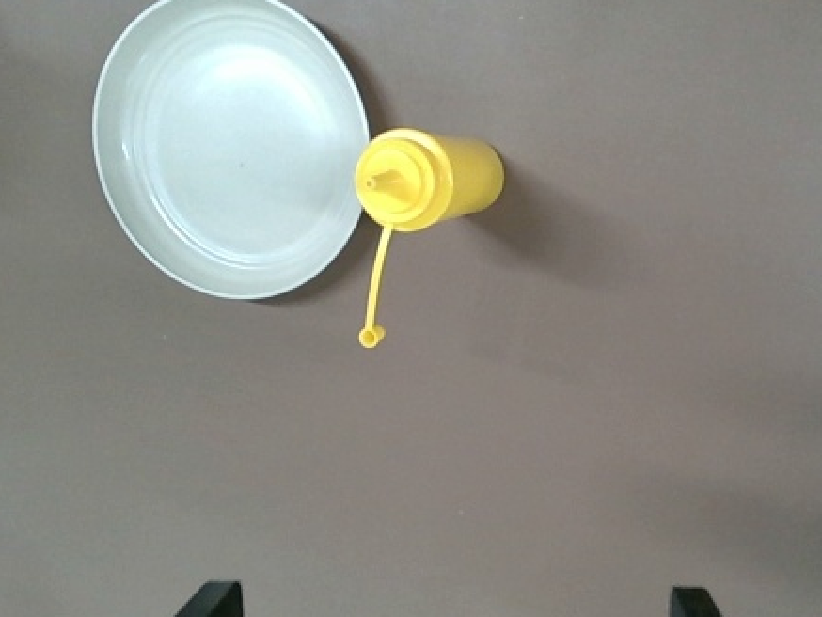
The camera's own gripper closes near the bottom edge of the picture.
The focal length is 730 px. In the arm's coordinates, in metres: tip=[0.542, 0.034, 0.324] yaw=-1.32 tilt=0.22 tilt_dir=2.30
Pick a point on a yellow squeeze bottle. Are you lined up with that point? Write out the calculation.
Yellow squeeze bottle: at (420, 179)
Spot straight below the gripper: (587, 322)
Gap right in the image ≈ -0.065 m
Gap up in the image ≈ 0.093 m
Image right, in the arm's axes = (cos(yaw), sin(yaw)) = (cos(-1.32), sin(-1.32)) = (0.248, -0.969)
Image up, in the arm's axes = (-sin(yaw), cos(yaw)) = (0.969, 0.248)
Move = gap right × image right + gap up × image up = -0.065 × (0.248, -0.969) + 0.093 × (0.969, 0.248) = (0.074, 0.086) m
Goal = tip + move = (0.542, 0.034) + (0.074, 0.086) = (0.616, 0.120) m
Distance to move = √(0.074² + 0.086²) = 0.113 m
Lined up (within 0.02 m)? 0.113 ≥ 0.02, so no
